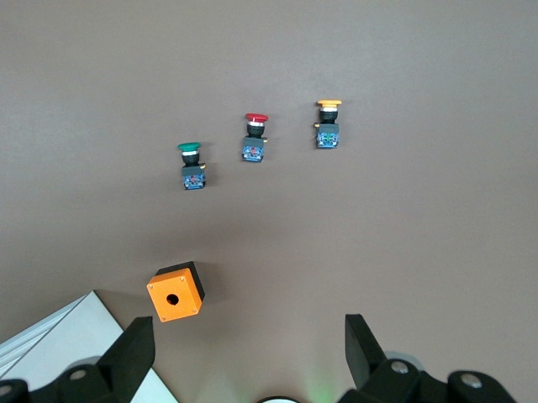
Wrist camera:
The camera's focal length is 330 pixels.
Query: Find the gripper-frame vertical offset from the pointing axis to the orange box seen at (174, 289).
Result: 13.7 cm down
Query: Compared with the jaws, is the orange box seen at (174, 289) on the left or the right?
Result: left
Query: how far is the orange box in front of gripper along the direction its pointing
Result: 39.0 cm
